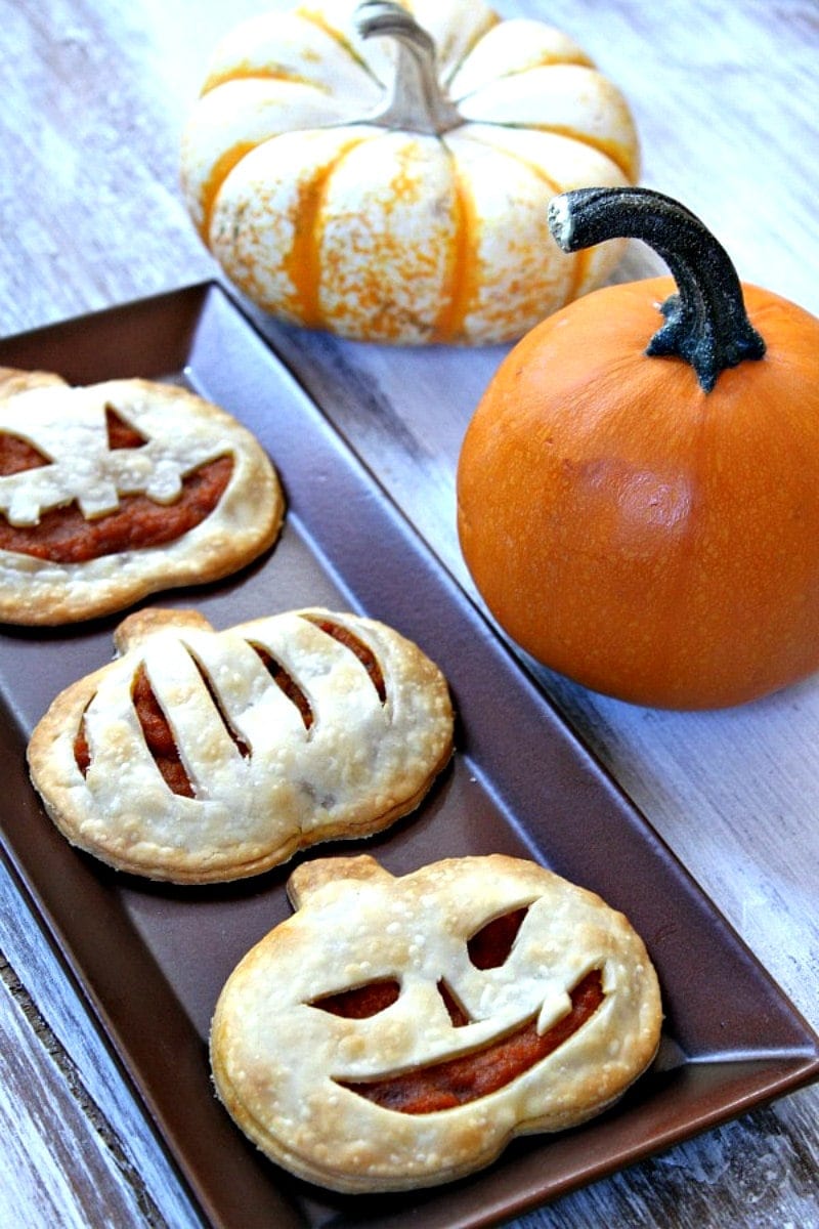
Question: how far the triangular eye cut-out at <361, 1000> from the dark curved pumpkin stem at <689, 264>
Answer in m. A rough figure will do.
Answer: ~0.17 m

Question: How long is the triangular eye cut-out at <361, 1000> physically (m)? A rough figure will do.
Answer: ~0.02 m

